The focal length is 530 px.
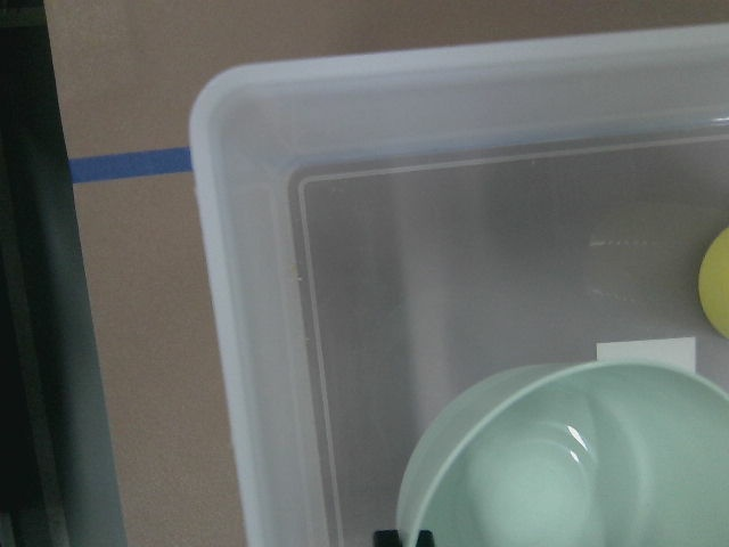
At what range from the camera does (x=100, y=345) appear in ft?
0.733

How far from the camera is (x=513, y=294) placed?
228mm

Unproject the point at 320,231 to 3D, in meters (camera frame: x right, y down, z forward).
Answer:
(-0.019, -0.019, 0.222)

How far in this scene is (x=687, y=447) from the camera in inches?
7.26

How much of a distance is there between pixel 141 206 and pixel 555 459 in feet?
0.639

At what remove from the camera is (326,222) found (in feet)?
0.728

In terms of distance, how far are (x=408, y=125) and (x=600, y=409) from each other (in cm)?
12.9

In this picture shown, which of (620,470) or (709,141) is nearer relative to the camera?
(620,470)

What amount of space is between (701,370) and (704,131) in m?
0.105

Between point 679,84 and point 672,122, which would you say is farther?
point 672,122

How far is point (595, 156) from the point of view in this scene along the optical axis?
22.5 centimetres

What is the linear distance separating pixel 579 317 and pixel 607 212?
0.047 metres

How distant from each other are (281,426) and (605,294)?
0.489 feet

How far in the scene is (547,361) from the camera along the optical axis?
232mm

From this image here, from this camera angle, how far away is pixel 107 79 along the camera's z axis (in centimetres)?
21.3

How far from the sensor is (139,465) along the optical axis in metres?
0.229

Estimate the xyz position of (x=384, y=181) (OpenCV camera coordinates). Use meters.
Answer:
(0.008, -0.040, 0.222)

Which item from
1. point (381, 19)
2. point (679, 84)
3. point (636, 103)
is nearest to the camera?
point (679, 84)

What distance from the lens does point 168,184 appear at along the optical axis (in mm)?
218

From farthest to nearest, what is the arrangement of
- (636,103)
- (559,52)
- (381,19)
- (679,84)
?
1. (381,19)
2. (636,103)
3. (679,84)
4. (559,52)

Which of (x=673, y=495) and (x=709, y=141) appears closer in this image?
(x=673, y=495)

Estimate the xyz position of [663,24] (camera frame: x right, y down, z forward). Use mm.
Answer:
(125, -106, 221)

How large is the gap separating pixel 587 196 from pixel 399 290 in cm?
9.0
